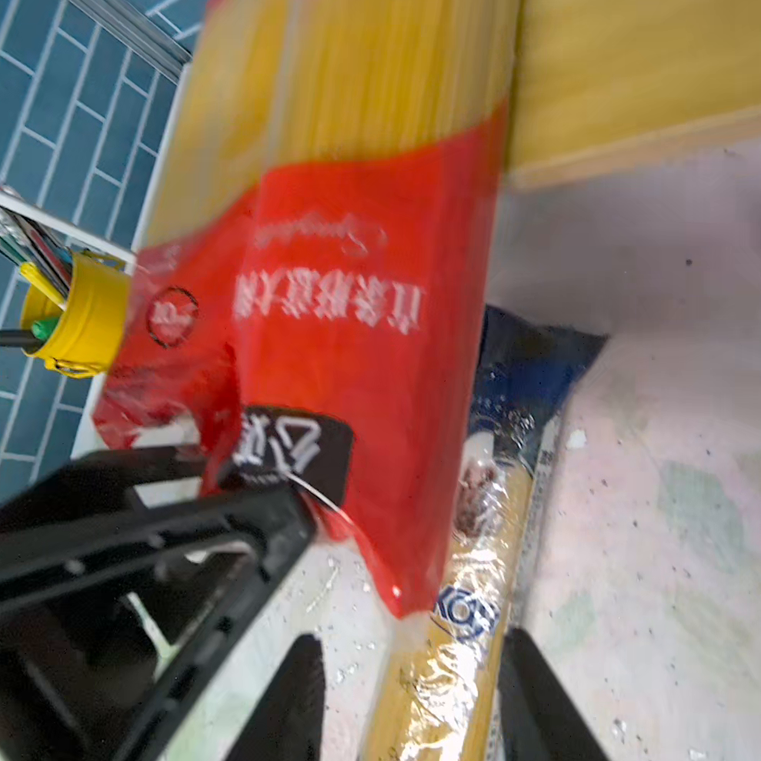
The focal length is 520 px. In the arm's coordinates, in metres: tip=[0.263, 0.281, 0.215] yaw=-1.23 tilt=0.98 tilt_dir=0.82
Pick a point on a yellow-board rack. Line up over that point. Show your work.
Yellow-board rack: pixel (692, 21)
Going straight down, the gripper lands at: (637, 601)
Gap right in the image: about 0.069 m
Gap up in the image: about 0.146 m
Image right, in the arm's axes = (cos(yaw), sin(yaw)) = (cos(-1.23), sin(-1.23)) = (0.334, -0.942)
Image up, in the arm's axes = (-sin(yaw), cos(yaw)) = (0.942, 0.334)
Move = gap right * image right + gap up * image up = 0.069 * (0.334, -0.942) + 0.146 * (0.942, 0.334) = (0.161, -0.016) m
Goal = tip + move = (0.263, 0.281) + (0.161, -0.016) = (0.424, 0.265) m
Length of the move = sqrt(0.161^2 + (-0.016)^2) = 0.162 m
Lined up before moving (within 0.02 m)? 0.162 >= 0.02, so no
